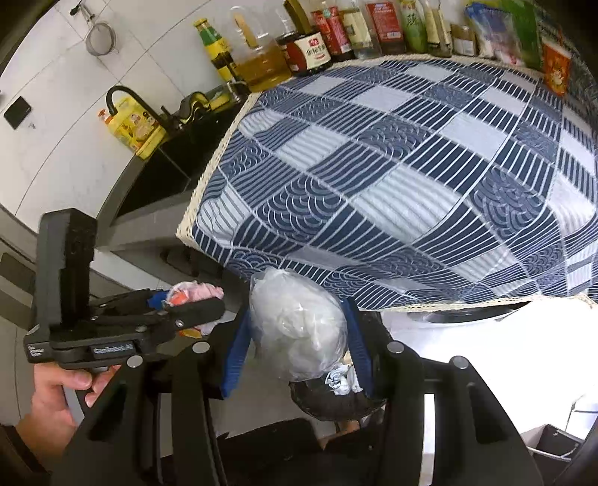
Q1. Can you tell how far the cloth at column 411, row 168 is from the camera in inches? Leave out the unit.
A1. 7.8

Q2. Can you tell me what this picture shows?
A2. A gripper holds a crumpled clear plastic bag above a dark bin in a kitchen, near a sink and a counter covered with a blue and white patterned cloth and lined with bottles.

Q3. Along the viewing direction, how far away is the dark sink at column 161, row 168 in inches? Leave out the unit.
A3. 25.9

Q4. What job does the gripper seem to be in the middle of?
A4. It seems to be throwing a crumpled plastic bag into a bin.

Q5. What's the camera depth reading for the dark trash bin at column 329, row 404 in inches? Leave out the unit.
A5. 17.6

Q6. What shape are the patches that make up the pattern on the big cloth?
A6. Diamond-like checks

